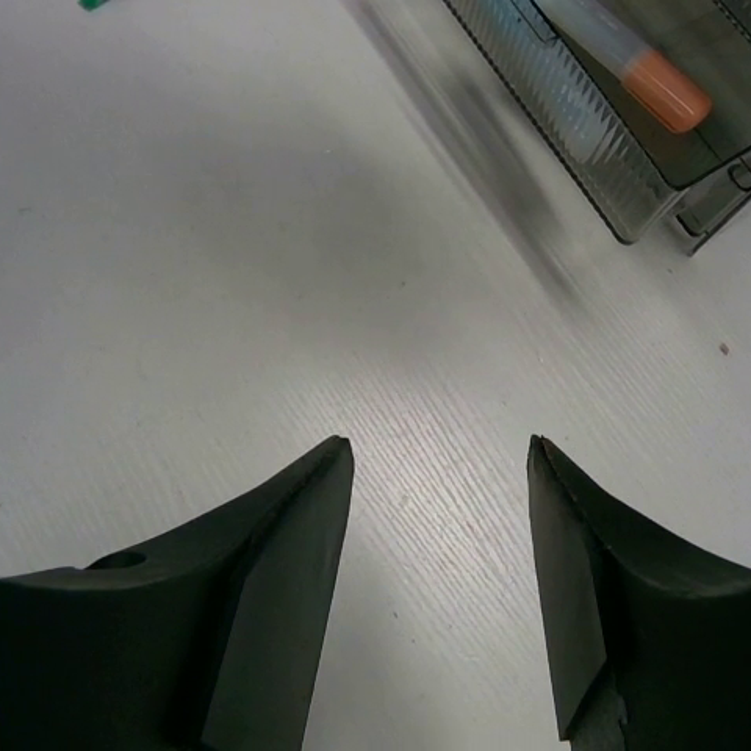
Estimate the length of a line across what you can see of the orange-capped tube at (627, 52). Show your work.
Real span: about 2.2 cm
Edges: (611, 70), (641, 38)
Apparent span = sqrt((641 - 611)^2 + (70 - 38)^2) = 44 px
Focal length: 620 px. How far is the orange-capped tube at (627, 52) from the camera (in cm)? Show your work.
Distance from the camera = focal length * real span / apparent span = 620 * 2.2 / 44 = 31.0 cm
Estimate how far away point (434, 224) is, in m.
0.34
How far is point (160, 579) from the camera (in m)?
0.07
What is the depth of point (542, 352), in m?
0.33
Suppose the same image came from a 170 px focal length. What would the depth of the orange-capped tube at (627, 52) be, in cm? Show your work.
Distance from the camera = focal length * real span / apparent span = 170 * 2.2 / 44 = 8.5 cm
